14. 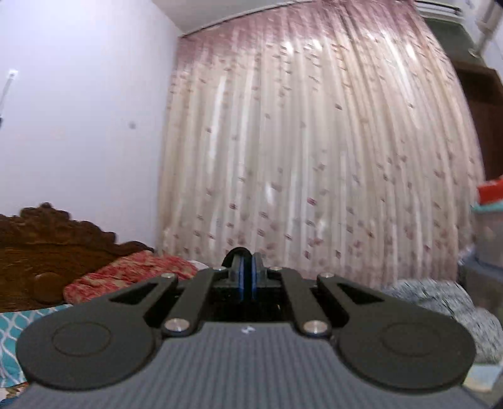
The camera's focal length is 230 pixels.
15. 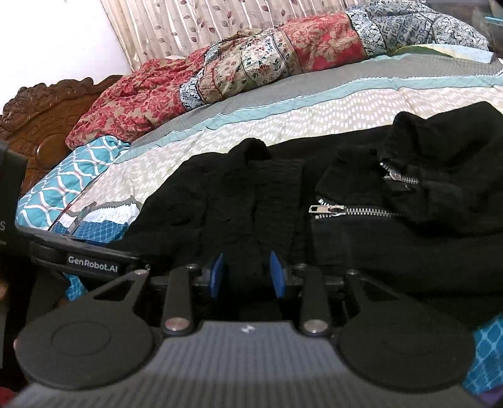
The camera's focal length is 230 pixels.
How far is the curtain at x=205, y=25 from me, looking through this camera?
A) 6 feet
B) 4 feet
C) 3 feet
B)
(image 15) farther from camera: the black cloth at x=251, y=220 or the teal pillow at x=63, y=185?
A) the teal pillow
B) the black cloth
A)
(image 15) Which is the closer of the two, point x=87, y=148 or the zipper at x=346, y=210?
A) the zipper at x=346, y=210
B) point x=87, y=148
A)
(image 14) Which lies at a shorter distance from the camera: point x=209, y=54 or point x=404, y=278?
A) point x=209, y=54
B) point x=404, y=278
B)
